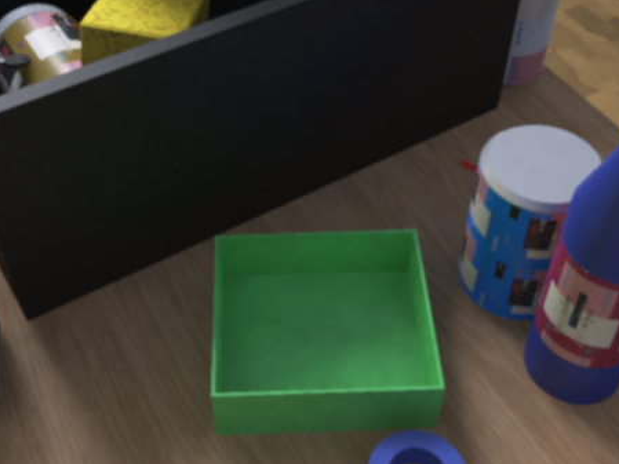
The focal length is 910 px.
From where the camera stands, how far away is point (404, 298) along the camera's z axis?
1.985 ft

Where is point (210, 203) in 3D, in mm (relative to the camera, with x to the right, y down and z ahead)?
(-67, -20, 616)

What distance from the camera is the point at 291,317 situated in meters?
0.594

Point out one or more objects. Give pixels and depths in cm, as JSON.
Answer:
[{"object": "can", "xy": [520, 215], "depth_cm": 52.4}, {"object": "tray", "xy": [323, 333], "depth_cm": 58.5}]

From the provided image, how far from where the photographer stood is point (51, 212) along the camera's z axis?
54.1 centimetres

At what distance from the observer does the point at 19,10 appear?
690mm

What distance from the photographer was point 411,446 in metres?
0.515

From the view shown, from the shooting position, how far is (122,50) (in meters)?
0.617

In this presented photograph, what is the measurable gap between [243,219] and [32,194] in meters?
0.169

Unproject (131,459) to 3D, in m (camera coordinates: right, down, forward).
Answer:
(-0.103, 0.132, 0.529)

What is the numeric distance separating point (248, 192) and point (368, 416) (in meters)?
0.184

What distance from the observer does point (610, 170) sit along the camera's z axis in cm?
44.9

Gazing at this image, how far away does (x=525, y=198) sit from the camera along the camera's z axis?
1.702ft
